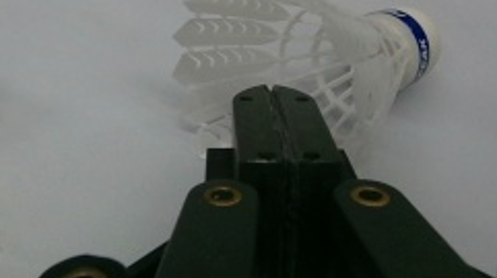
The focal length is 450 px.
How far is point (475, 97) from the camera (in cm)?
15.1
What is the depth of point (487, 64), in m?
0.16
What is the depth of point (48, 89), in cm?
14.3
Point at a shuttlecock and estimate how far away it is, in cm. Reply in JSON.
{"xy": [264, 36], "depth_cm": 12.5}
